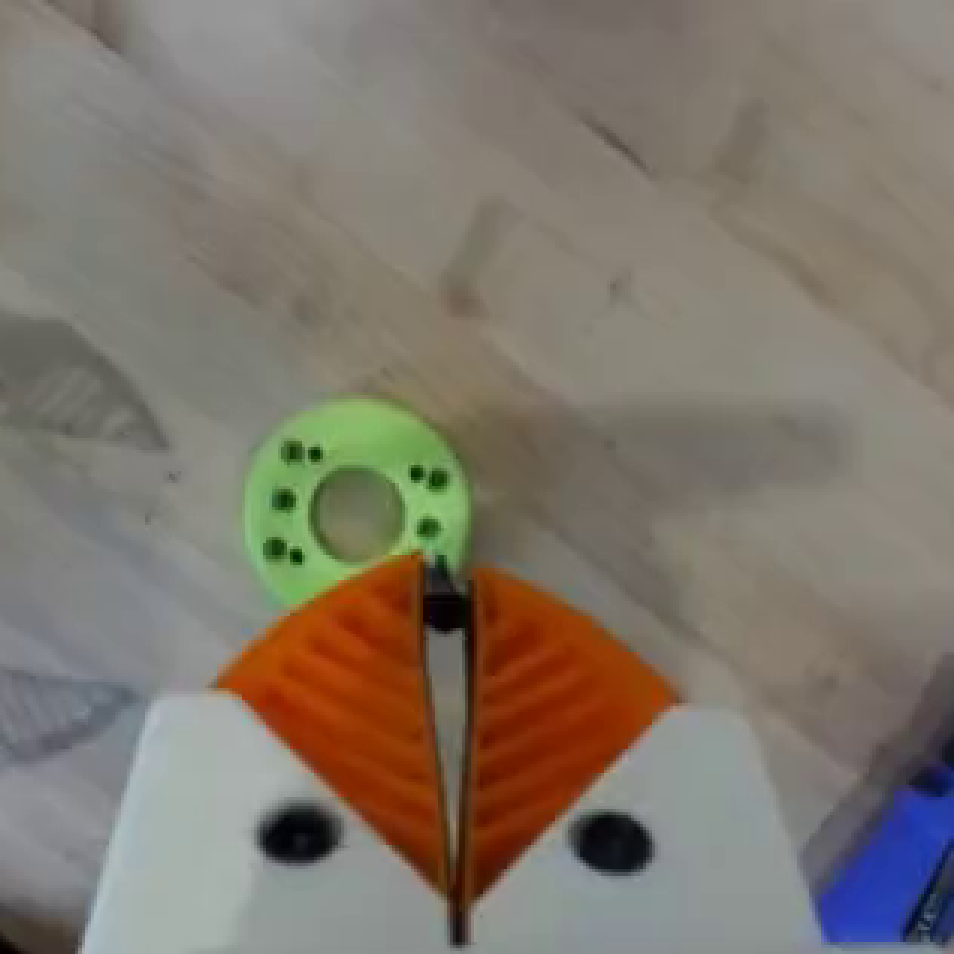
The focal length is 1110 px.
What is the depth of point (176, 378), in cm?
44.0
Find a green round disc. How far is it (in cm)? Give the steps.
Location: (339, 436)
Edges: (242, 520), (460, 470)
Size in the image = sqrt((460 - 242)^2 + (520 - 470)^2) = 224 px
Actual size ≈ 8.7 cm
Depth = focal length * actual size / size in the image = 1110 * 8.7 / 224 = 43.1 cm
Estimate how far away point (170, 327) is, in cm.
43.6
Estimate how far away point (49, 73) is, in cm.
42.4
